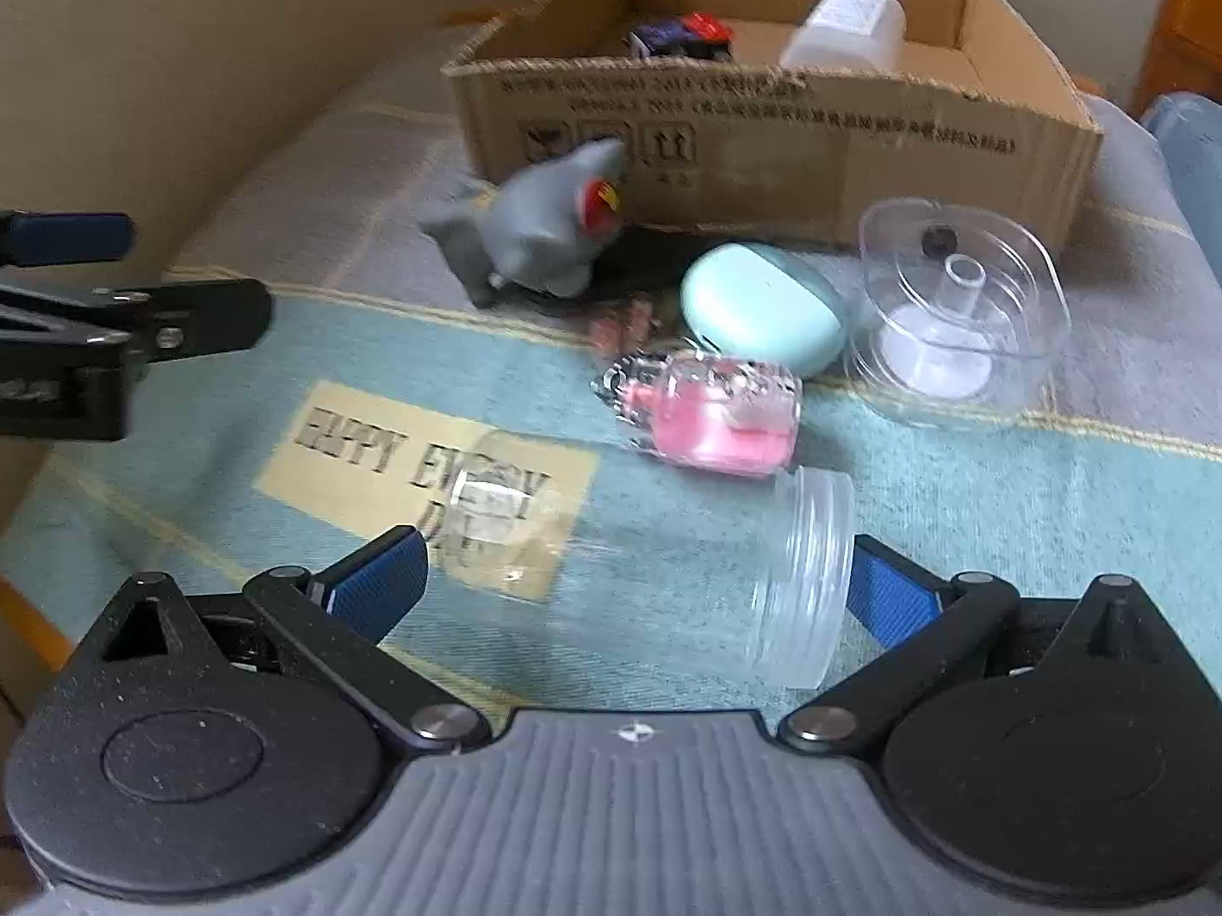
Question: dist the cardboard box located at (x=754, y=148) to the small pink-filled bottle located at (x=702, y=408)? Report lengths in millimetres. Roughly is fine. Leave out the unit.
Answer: 103

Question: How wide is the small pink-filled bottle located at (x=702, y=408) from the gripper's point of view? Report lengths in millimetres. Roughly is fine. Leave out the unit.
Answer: 33

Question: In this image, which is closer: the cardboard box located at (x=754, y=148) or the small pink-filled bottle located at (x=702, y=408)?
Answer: small pink-filled bottle

